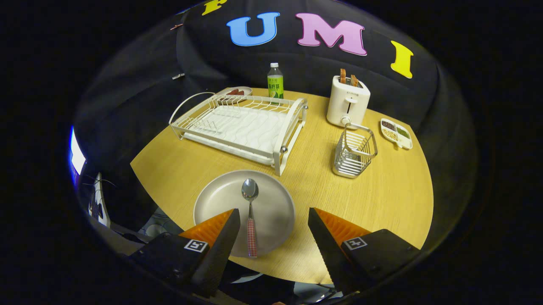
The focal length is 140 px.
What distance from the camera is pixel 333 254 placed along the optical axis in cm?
6.8

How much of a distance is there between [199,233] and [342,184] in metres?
0.283

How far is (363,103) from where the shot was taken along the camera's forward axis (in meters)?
0.317

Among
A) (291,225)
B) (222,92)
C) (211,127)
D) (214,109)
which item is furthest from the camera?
(222,92)

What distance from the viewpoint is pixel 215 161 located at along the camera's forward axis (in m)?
0.346

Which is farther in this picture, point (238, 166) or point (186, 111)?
point (186, 111)

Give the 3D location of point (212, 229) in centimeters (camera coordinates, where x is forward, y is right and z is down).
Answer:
(9.4, -5.3, 6.9)

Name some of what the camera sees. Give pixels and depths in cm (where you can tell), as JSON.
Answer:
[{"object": "small dish", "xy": [237, 91], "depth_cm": 63.2}, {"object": "grey round plate", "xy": [271, 203], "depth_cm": 25.2}, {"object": "green-labelled bottle", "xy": [275, 81], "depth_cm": 43.8}, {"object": "divided snack tray", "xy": [396, 133]}, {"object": "spoon", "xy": [250, 212], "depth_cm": 23.8}, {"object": "white toaster", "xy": [348, 103], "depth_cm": 33.8}]

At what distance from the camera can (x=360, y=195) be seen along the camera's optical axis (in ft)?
0.819

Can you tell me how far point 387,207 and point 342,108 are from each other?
0.338 metres

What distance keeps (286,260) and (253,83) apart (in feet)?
2.997

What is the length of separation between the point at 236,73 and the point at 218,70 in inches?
6.16

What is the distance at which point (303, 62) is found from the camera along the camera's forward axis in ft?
1.735

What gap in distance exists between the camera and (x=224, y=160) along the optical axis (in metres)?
0.347

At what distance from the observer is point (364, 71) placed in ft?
1.450

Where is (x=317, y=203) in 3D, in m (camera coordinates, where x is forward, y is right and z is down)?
(0.251, 0.084, 0.103)

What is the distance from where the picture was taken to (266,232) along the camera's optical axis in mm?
212

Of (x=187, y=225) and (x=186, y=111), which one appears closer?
(x=187, y=225)
